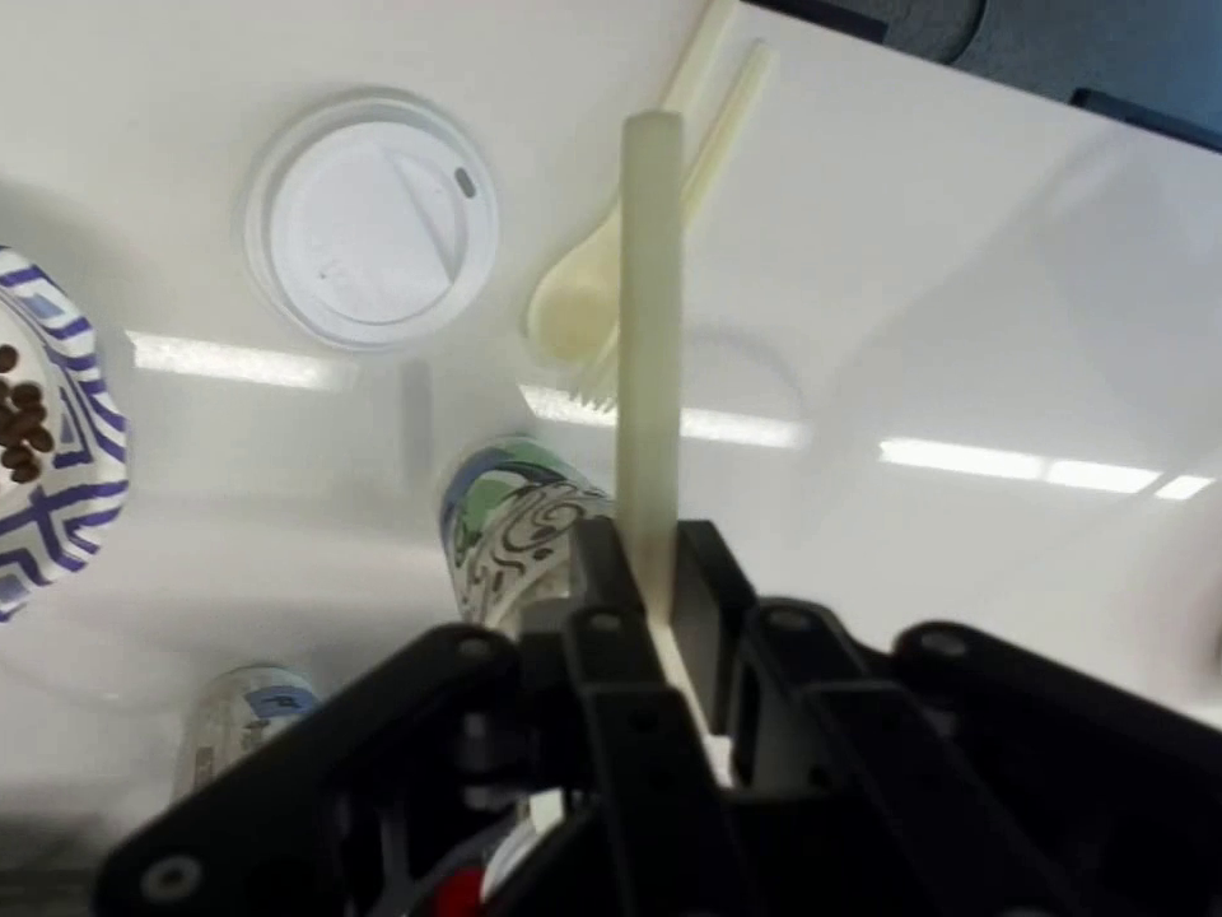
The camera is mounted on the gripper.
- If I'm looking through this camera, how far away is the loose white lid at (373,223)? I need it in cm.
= 32
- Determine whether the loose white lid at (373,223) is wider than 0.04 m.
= yes
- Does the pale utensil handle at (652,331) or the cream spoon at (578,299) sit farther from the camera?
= cream spoon
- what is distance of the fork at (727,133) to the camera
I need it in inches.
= 14
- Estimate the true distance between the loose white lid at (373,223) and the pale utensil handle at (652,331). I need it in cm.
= 18
